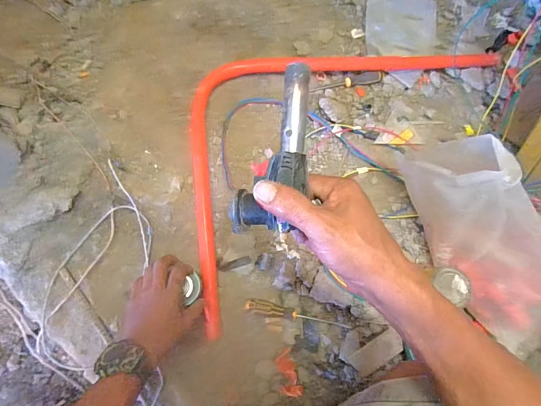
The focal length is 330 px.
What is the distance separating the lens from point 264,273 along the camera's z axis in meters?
0.721

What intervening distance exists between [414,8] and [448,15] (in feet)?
0.458

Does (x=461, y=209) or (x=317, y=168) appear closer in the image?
(x=461, y=209)

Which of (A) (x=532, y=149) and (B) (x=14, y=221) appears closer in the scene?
(B) (x=14, y=221)

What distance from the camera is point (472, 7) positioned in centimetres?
102.3

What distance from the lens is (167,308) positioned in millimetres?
497

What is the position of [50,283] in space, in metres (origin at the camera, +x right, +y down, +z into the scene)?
(-0.425, 0.156, 0.629)

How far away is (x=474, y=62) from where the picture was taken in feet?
3.058

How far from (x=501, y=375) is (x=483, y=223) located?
0.427 metres

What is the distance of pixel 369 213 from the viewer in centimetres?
26.5

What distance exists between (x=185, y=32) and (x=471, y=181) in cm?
68.7

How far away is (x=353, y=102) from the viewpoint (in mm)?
868

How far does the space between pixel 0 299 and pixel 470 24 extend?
142.7 centimetres

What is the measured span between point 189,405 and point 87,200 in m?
0.459

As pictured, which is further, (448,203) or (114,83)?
(114,83)

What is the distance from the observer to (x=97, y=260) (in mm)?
659

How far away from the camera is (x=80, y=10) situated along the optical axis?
894 millimetres

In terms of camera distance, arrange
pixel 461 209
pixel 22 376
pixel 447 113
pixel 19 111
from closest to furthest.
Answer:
pixel 461 209, pixel 22 376, pixel 19 111, pixel 447 113

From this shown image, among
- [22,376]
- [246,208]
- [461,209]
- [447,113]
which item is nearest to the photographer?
[246,208]

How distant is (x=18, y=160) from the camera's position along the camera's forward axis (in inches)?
23.08

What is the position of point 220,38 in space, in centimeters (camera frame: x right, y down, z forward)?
(-11.7, -38.3, 76.8)

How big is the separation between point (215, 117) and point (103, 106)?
0.245 metres

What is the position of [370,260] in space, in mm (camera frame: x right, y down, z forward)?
(75, 43, 248)
